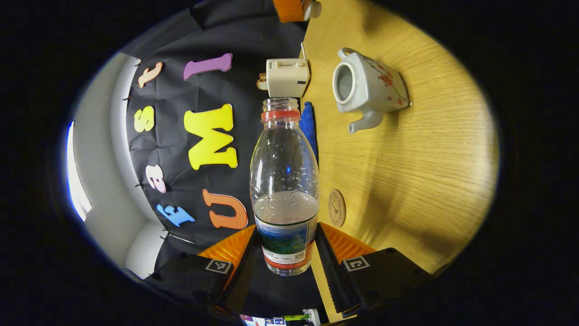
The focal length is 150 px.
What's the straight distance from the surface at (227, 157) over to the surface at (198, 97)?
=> Approximately 15.4in.
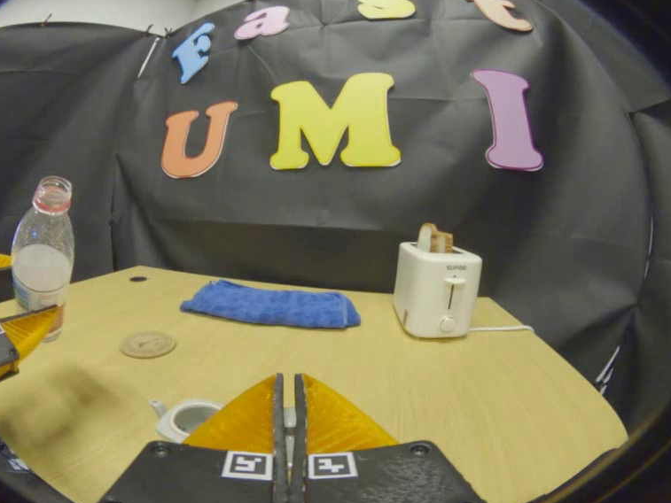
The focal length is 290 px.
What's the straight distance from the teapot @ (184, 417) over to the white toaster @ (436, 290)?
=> Approximately 16.6in.
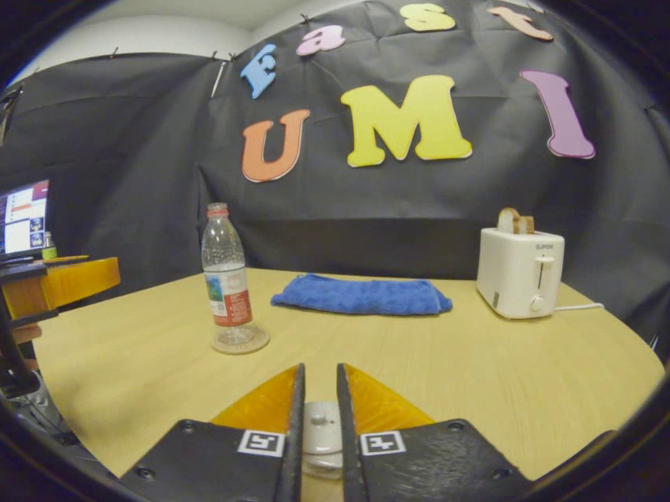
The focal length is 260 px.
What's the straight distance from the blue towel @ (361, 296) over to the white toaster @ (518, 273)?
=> Approximately 11.9in.
